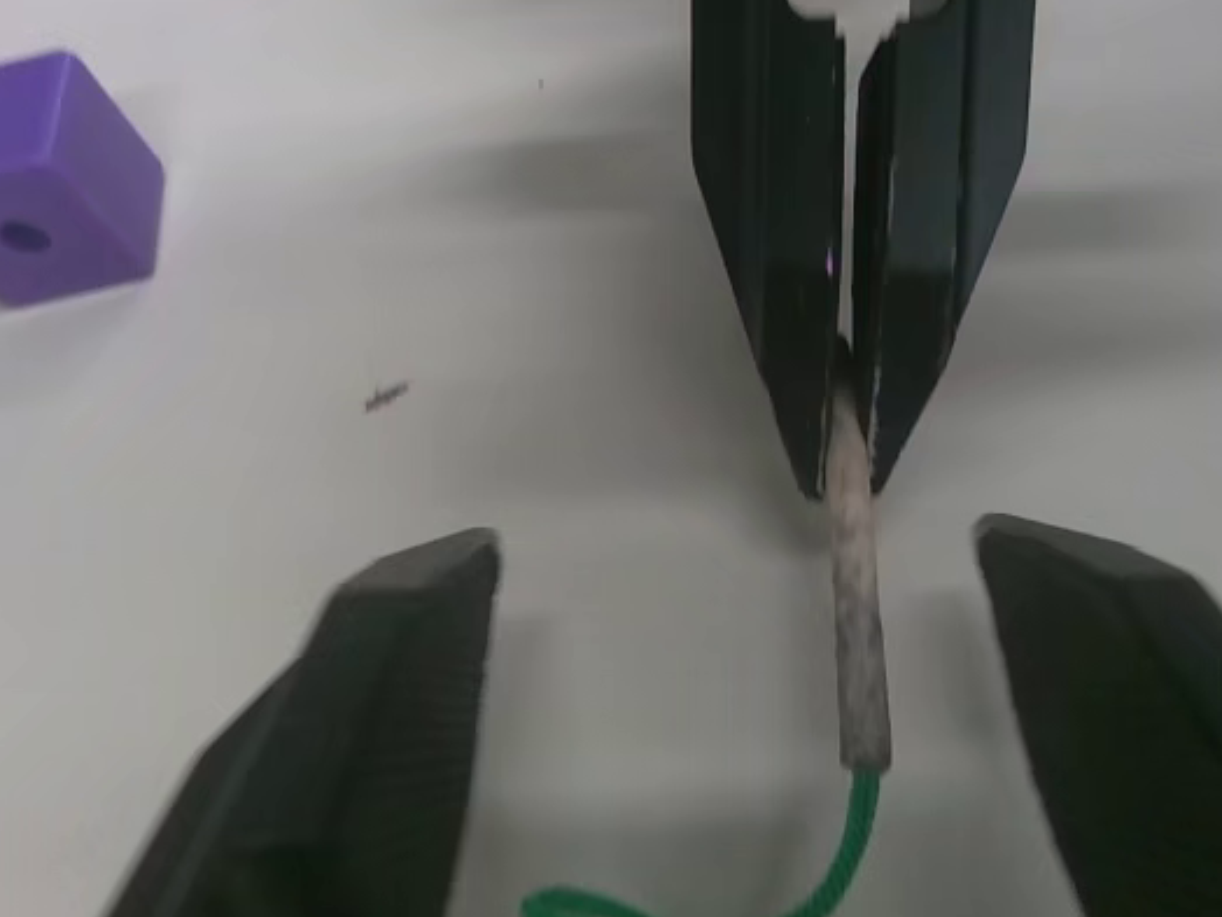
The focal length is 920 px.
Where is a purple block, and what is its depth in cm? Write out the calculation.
Position in the image: (38, 185)
Opposite edges: (6, 63), (59, 295)
Span in pixels = sqrt((59 - 6)^2 + (295 - 63)^2) = 238 px
Real span: about 4.0 cm
Depth = focal length * real span / span in pixels = 920 * 4.0 / 238 = 15.5 cm
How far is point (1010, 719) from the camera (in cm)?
9.5
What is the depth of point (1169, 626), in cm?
6.8
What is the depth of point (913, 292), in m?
0.10
